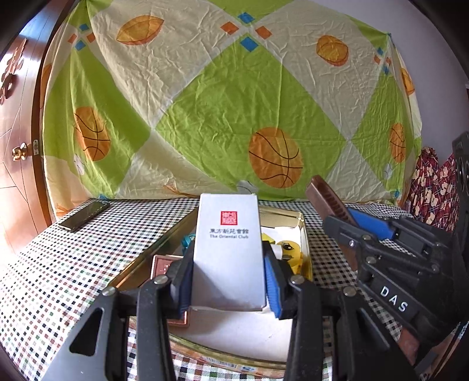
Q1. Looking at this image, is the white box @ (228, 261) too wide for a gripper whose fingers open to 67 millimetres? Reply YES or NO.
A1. NO

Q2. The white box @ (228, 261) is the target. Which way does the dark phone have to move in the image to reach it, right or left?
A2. right

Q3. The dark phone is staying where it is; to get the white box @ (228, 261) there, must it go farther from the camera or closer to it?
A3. farther

